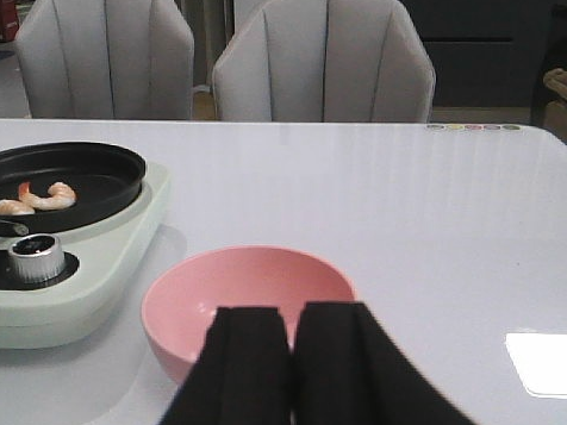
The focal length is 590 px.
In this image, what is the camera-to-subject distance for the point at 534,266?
517 millimetres

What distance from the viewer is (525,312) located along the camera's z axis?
1.490ft

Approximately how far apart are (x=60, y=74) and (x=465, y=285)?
149.4 cm

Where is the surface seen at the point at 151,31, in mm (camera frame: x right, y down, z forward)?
(-385, -530, 1698)

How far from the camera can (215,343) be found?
99 mm

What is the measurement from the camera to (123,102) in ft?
5.84

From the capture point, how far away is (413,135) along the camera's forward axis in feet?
2.78

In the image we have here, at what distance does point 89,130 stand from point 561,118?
124.5 cm

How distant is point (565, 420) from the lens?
1.167 ft

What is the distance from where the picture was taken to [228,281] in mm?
414

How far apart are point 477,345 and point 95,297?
0.26m

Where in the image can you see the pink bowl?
[247,300]

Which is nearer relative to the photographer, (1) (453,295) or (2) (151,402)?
(2) (151,402)

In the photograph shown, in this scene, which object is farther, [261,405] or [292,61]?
[292,61]

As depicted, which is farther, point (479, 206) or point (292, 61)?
point (292, 61)

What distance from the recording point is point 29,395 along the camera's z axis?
14.64 inches

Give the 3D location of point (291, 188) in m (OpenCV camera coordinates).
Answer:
(0.009, -0.027, 0.667)

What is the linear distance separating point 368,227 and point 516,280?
5.68 inches
